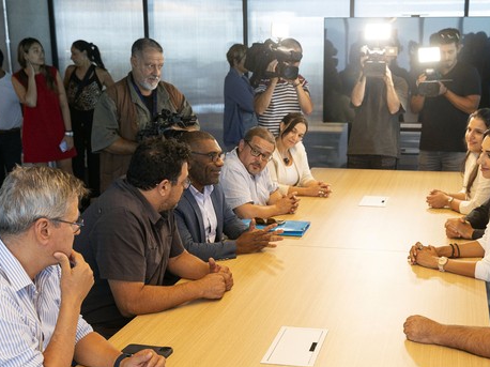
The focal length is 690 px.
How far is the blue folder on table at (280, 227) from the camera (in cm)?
372.3
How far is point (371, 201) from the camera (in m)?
4.551
